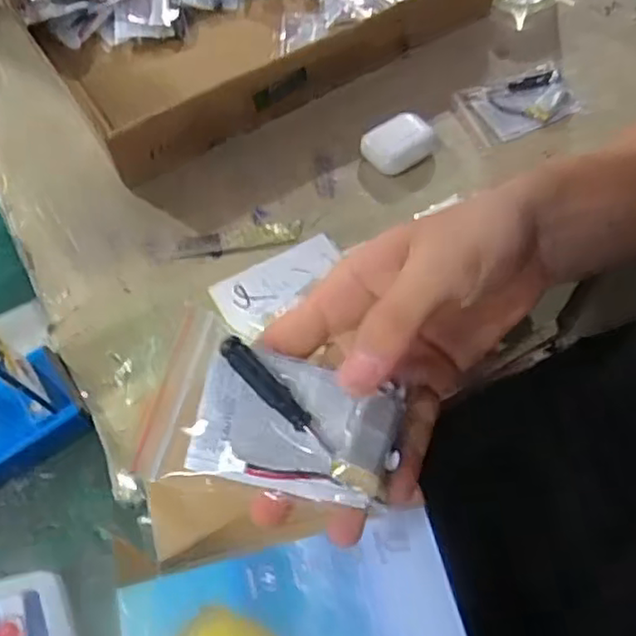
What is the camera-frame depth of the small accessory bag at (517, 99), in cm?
57.5
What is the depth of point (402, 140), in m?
0.539
